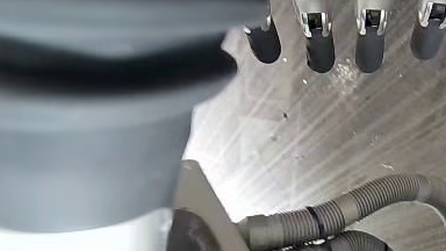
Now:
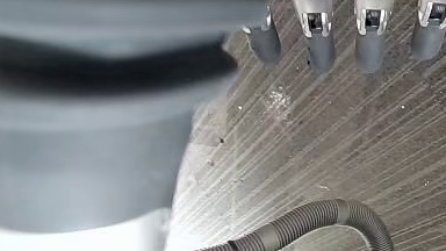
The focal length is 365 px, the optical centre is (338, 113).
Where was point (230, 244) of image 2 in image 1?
[309, 210]
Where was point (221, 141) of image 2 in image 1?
[284, 115]
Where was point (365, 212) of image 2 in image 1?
out of view
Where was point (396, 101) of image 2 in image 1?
out of view
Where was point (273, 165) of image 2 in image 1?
[336, 142]
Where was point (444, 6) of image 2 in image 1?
on the gripper
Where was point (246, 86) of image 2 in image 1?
hidden
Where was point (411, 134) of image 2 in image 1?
out of view
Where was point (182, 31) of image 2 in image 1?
on the gripper
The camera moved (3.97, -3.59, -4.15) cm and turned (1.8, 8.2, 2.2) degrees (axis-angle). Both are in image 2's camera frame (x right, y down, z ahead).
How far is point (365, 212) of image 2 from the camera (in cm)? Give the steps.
Same point in image 1: out of view, so can't triangulate
Depth by eye: about 59.1 cm
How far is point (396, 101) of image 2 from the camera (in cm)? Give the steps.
Same point in image 1: out of view, so can't triangulate
Depth by eye: about 77.6 cm
